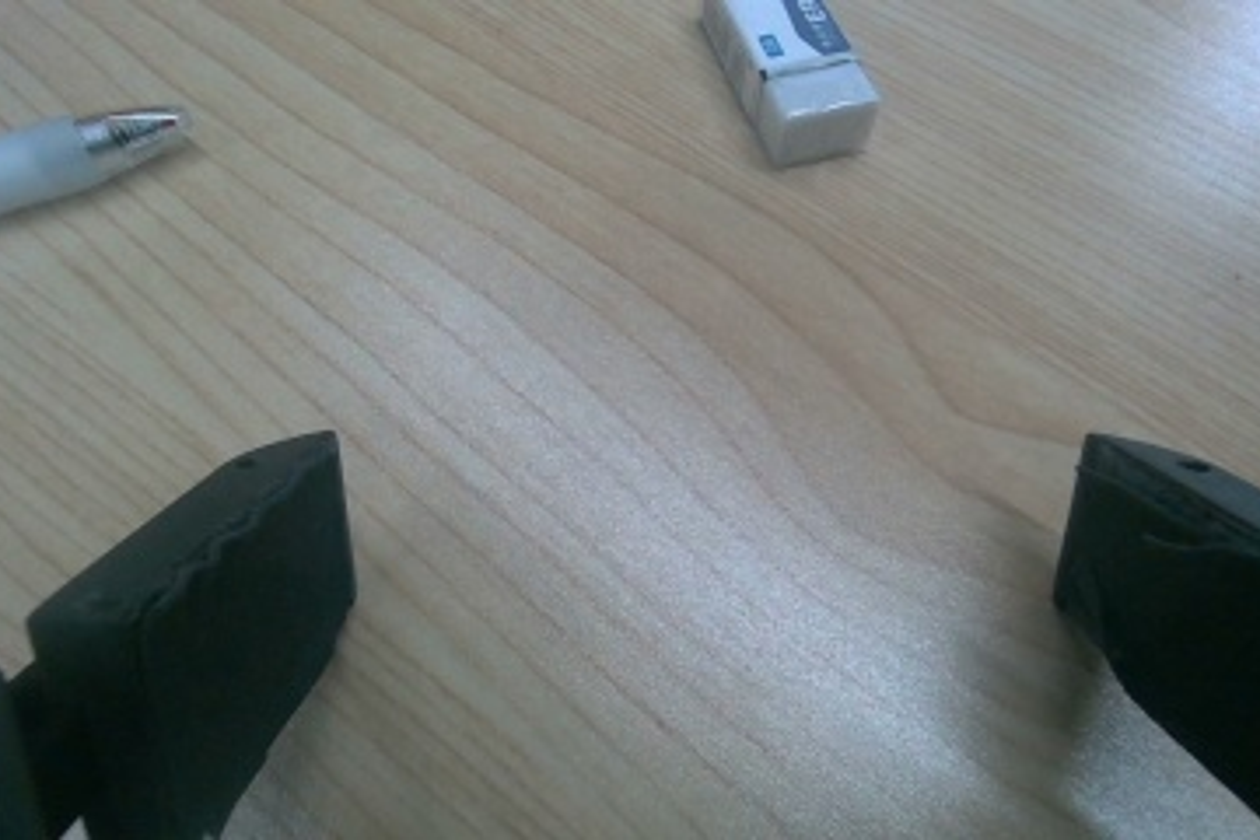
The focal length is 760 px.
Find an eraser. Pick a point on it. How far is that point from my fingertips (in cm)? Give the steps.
Where the fingertips would meet: pixel (695, 463), depth ≈ 11.2 cm
Eraser: pixel (796, 71), depth ≈ 12.6 cm
Ahead = object depth - fingertip depth = 12.6 - 11.2 = 1.4 cm
Right of the fingertips ≈ 1.8 cm
Down from the fingertips ≈ -6.4 cm
Straight-line distance = sqrt(ahead^2 + right^2 + down^2) = sqrt(1.4^2 + 1.8^2 + (-6.4)^2) = 6.8 cm
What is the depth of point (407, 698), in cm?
9.2
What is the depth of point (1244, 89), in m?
0.140
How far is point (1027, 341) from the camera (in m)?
0.116
